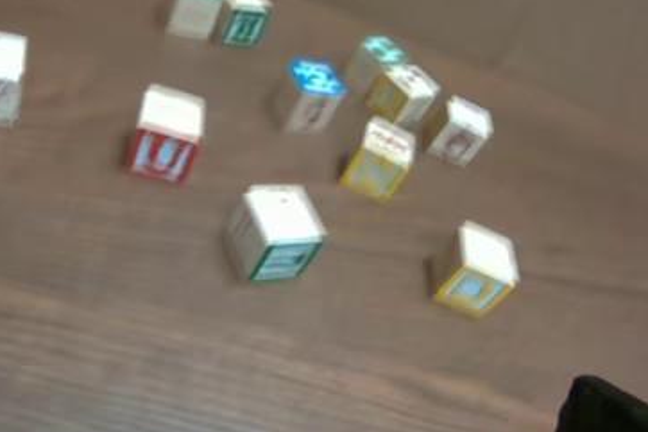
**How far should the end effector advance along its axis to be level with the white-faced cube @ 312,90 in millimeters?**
about 268 millimetres

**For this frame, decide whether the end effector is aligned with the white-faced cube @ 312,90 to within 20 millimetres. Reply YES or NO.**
NO

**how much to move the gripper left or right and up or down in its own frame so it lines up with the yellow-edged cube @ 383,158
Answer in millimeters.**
right 74 millimetres, down 50 millimetres

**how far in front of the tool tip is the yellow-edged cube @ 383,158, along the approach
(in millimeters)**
about 235 millimetres

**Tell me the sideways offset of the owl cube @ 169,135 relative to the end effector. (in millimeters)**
left 38 millimetres

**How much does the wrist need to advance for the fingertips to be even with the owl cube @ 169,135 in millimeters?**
about 183 millimetres

